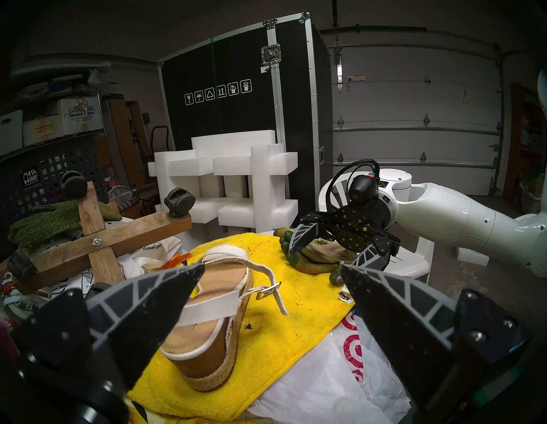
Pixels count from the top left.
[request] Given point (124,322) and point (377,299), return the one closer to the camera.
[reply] point (124,322)
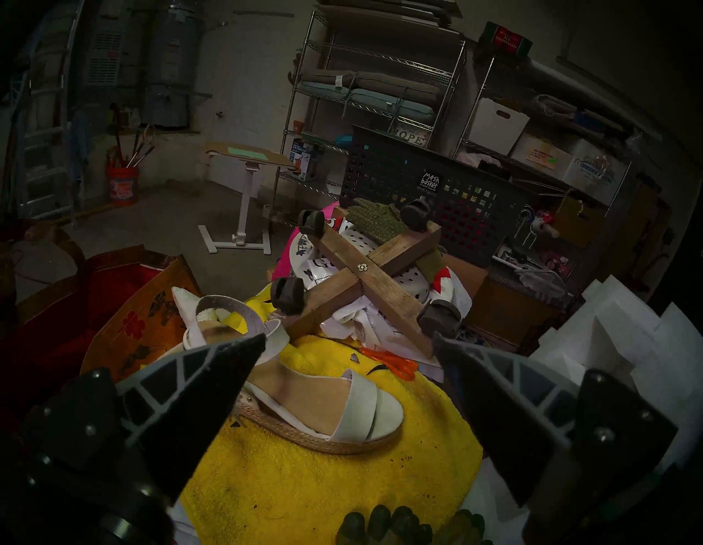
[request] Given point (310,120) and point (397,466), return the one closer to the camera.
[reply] point (397,466)
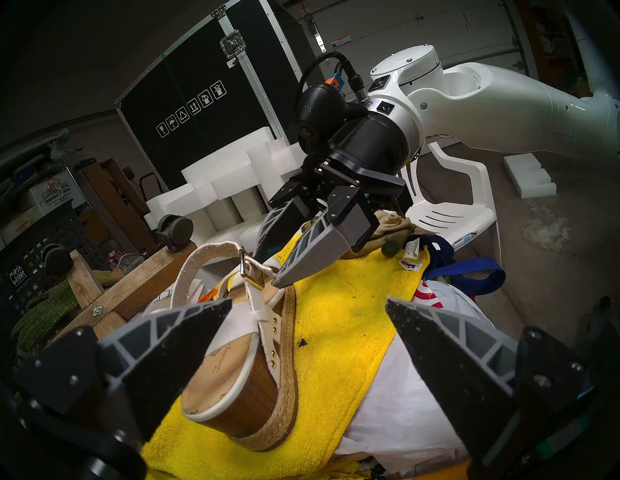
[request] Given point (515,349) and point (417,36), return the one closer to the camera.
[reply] point (515,349)
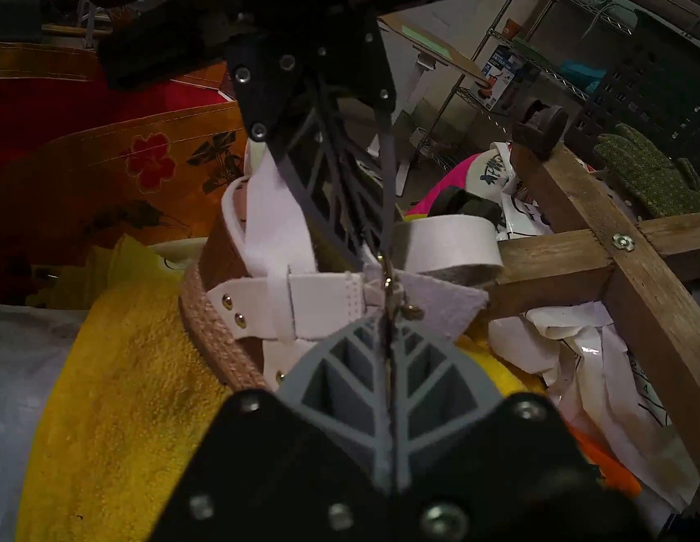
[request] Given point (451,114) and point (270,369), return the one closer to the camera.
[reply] point (270,369)
